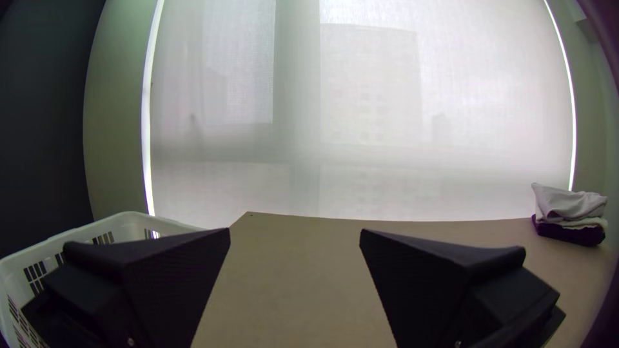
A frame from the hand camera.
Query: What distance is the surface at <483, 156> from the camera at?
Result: Approximately 49.5cm.
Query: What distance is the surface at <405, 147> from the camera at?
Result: Approximately 54.1cm.
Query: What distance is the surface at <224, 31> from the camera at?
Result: Approximately 55.8cm.
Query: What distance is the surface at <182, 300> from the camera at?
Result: Approximately 6.2cm.
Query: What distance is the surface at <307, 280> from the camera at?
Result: Approximately 30.9cm.
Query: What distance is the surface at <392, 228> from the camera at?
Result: Approximately 48.1cm.
